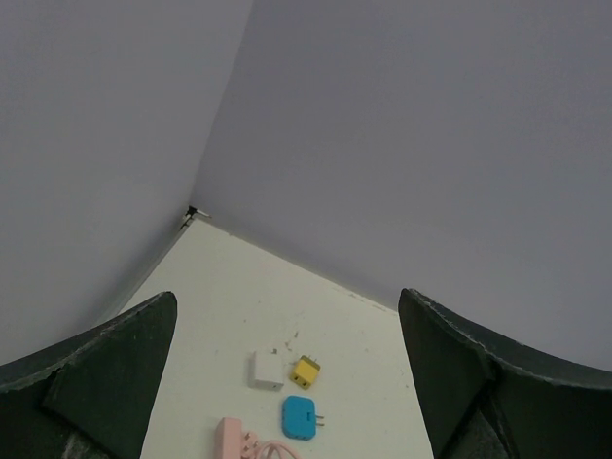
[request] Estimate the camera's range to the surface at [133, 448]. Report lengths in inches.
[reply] 4.3
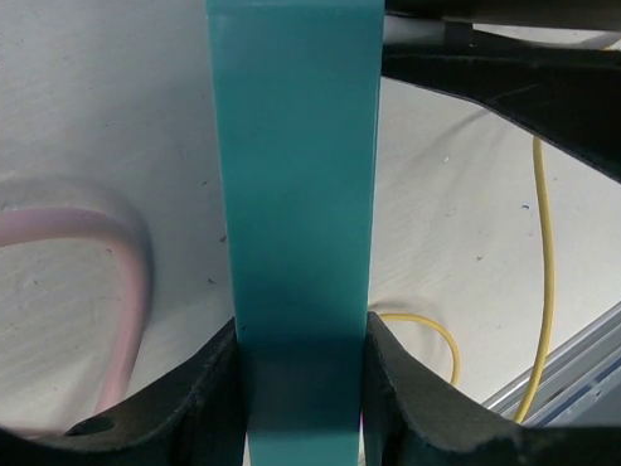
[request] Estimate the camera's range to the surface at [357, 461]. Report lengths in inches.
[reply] 5.5
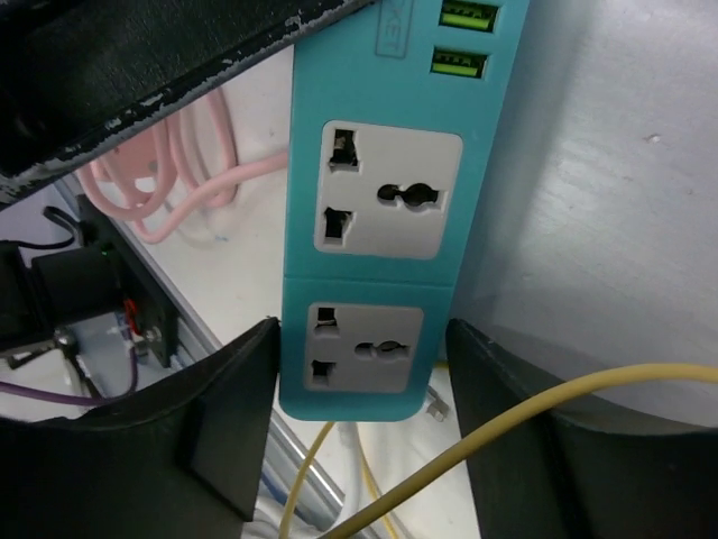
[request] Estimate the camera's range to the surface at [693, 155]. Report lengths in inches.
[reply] 3.8
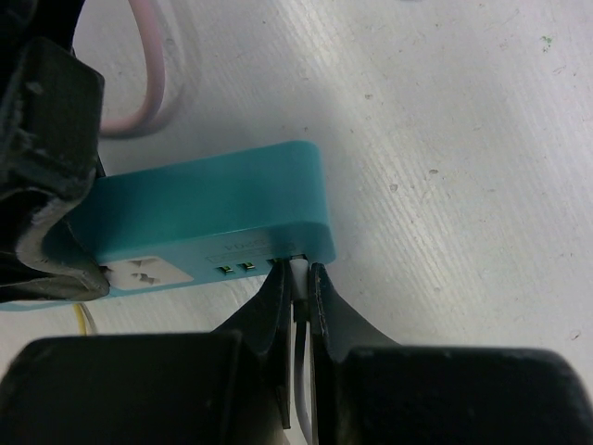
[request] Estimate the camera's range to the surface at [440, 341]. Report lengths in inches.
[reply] 1.3
